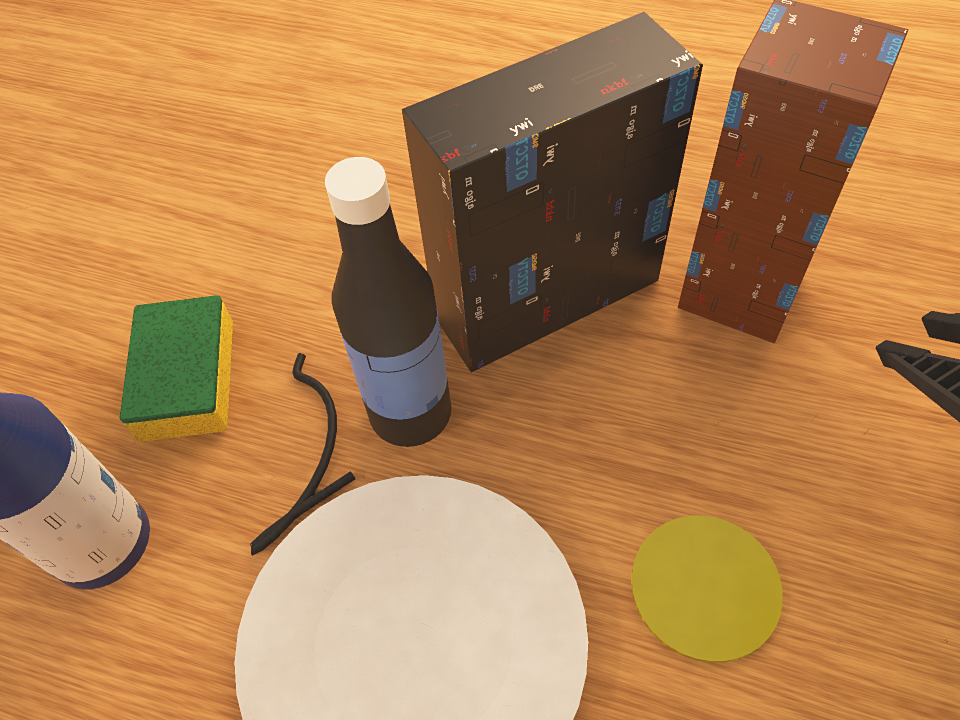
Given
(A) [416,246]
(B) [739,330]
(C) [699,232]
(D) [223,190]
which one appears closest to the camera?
(C) [699,232]

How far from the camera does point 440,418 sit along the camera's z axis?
1.923 feet

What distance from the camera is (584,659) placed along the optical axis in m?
0.50

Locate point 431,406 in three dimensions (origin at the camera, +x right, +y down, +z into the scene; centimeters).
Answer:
(-3.2, 3.1, 56.3)

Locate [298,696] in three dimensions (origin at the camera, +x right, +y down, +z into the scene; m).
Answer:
(-0.107, 0.198, 0.500)

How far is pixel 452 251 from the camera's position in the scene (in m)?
0.52

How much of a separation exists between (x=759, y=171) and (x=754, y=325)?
0.478 ft

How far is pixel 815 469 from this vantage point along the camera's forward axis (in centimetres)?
57.2

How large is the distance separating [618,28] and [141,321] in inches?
15.38

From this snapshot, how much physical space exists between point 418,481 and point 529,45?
477 mm

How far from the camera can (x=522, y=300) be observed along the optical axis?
1.924 feet

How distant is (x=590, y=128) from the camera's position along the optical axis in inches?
19.12

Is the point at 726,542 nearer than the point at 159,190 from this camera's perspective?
Yes

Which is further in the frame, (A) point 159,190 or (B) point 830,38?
(A) point 159,190

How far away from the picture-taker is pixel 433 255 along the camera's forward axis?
570 mm

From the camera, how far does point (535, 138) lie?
0.47 meters

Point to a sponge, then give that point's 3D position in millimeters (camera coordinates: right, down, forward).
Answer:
(178,369), at (-213, 7, 599)

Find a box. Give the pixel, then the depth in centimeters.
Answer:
(551, 184), 50.6 centimeters

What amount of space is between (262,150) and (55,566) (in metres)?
0.41
